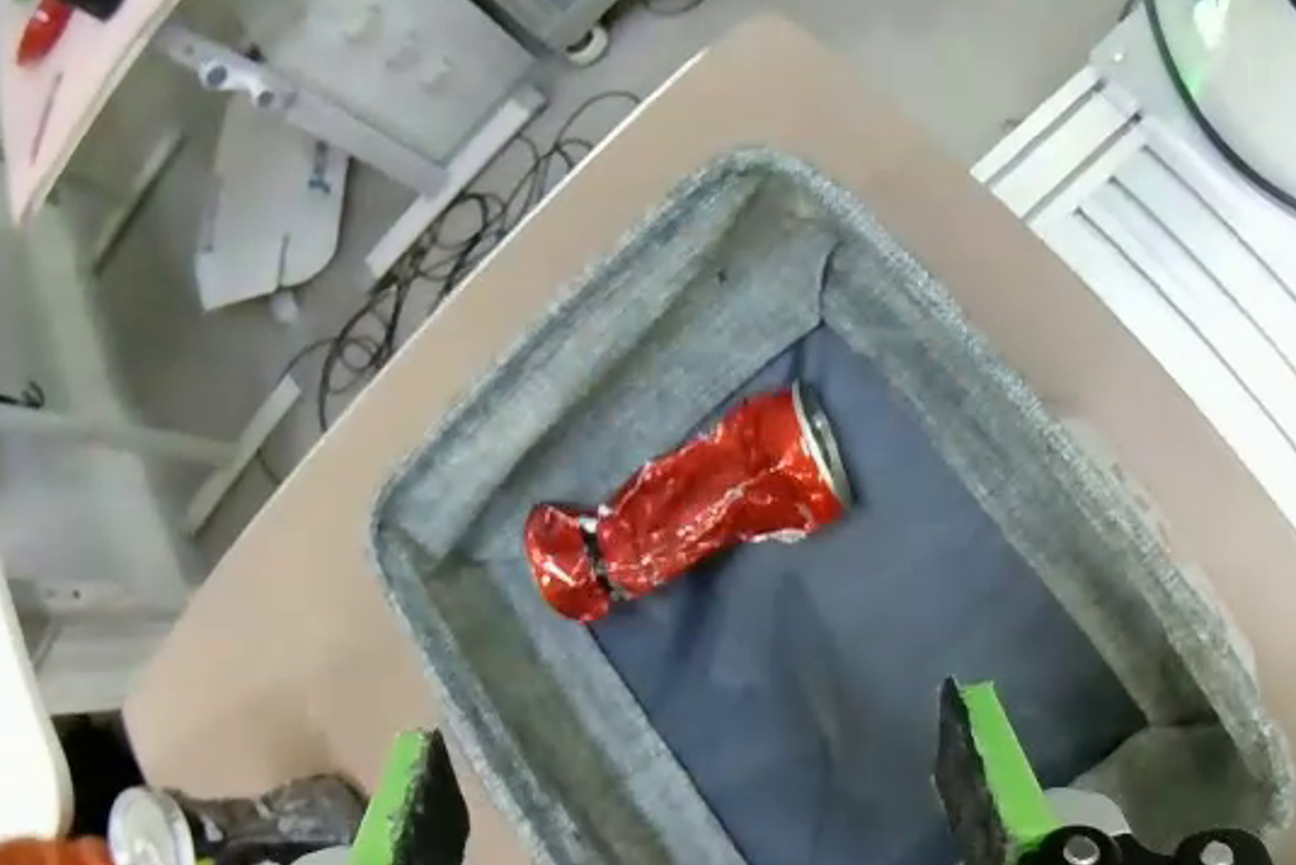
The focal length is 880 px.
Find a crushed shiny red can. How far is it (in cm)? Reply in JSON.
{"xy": [761, 478], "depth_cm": 30.6}
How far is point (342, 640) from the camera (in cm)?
43.7
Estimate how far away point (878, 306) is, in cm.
32.5
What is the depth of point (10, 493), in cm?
136.2
